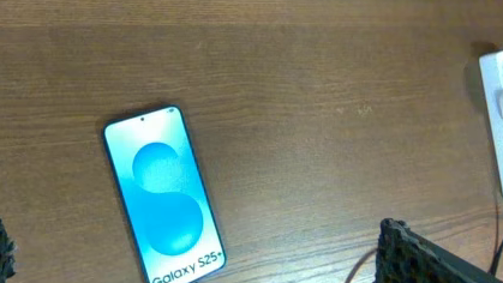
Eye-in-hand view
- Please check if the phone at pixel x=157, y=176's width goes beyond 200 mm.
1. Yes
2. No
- 2.
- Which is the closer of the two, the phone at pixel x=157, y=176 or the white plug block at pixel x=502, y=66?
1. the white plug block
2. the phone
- 2.
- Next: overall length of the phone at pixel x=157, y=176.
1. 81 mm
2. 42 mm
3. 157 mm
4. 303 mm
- 3.
